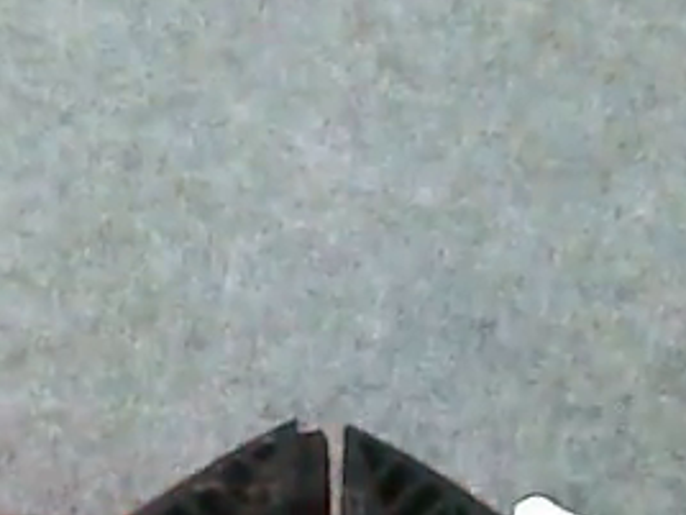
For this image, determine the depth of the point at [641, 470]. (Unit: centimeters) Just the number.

30.5

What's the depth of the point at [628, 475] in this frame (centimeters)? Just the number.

30.4

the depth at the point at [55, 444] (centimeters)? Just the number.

28.5

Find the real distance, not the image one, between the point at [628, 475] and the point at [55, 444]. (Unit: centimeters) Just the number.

14.8

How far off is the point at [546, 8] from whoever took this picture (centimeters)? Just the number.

33.8

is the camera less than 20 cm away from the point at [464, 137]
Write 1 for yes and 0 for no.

0

